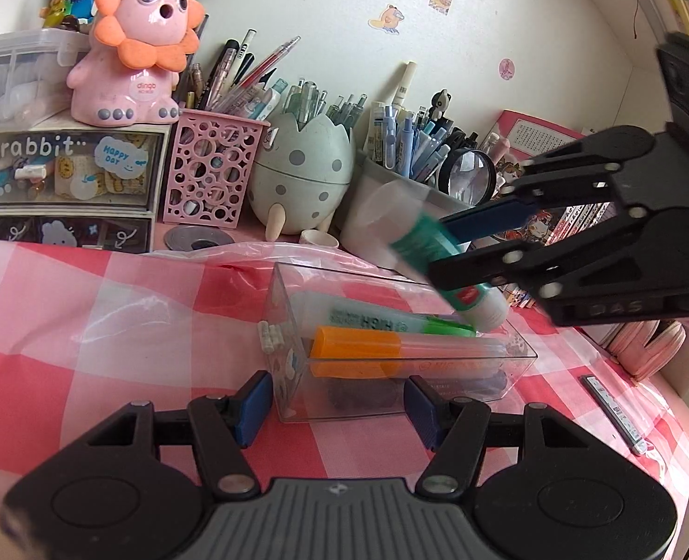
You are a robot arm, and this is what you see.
**how far the green highlighter at [381, 319] from the spot at [100, 66]
I need it in m.**
About 0.204 m, straight-line.

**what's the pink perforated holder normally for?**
holding pens and pencils

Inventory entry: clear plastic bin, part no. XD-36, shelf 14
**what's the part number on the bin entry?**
The bin's part number is XD-36.

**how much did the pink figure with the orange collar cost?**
Can't tell its price from the photo.

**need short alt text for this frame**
Robot gripper over a clear bin on a cluttered desk

**The spot at [586, 312] further away than the orange highlighter at [358, 347]? (Y/N)**
N.

**Taking depth into account, what's the distance between the orange highlighter at [358, 347] and the pink checked cloth at [56, 327]? I need it in m.**
It's about 0.146 m.

**Is the green highlighter at [381, 319] more remote from the camera than the pink checked cloth at [56, 327]? (Y/N)**
Y.

